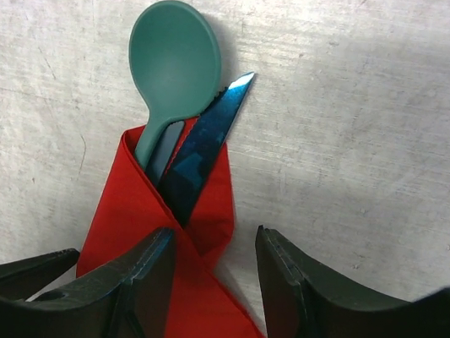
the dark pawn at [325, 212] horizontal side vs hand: Dark pawn not visible
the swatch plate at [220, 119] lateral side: Not in frame
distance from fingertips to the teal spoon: 2.8in
